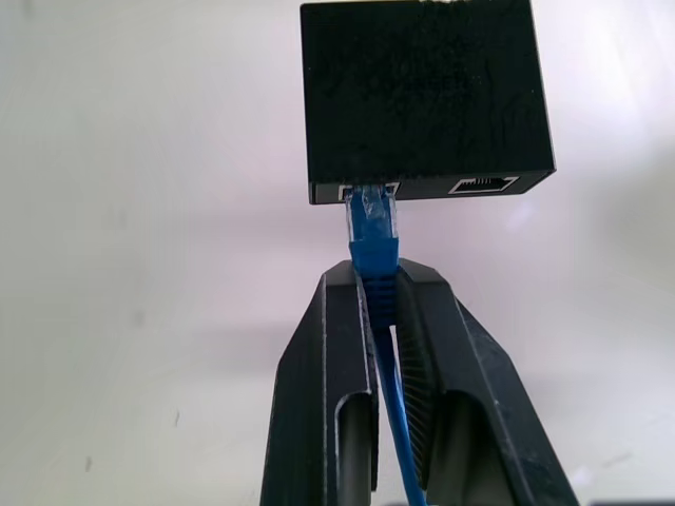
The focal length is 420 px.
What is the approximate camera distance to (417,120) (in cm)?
8.7

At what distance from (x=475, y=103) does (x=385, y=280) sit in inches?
1.65

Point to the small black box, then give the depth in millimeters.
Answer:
[423,95], 87 millimeters

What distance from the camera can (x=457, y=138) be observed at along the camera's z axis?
86 millimetres

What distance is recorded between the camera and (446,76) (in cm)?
8.7

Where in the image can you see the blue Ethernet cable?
[372, 238]

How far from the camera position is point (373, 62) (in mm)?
87

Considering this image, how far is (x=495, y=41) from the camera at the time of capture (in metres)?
0.088

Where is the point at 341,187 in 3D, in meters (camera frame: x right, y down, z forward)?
(0.002, -0.014, 0.087)

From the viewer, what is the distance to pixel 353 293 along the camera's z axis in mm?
83

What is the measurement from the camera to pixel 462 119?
8.7 cm

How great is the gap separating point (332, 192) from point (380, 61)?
2.9 centimetres

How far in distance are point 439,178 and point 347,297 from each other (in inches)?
1.23

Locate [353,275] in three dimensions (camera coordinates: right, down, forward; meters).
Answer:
(0.005, 0.005, 0.090)

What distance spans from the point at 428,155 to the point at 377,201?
14 millimetres

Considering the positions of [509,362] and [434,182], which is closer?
[509,362]

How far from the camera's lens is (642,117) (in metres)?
0.205
